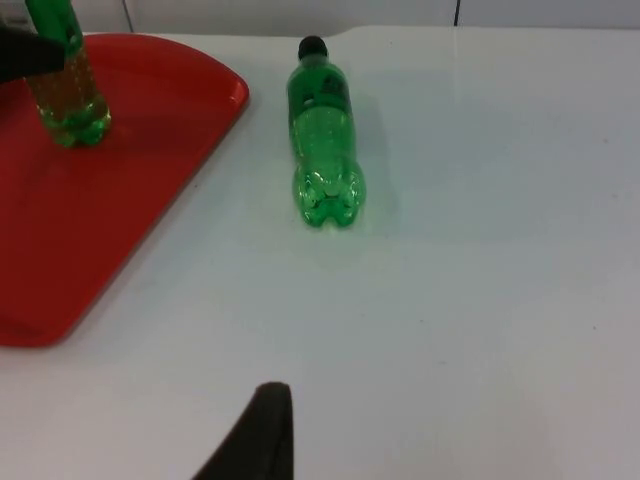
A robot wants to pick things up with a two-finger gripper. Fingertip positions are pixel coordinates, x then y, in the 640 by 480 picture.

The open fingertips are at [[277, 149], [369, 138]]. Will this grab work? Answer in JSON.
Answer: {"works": true}

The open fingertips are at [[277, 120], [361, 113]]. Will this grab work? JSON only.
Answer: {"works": true}

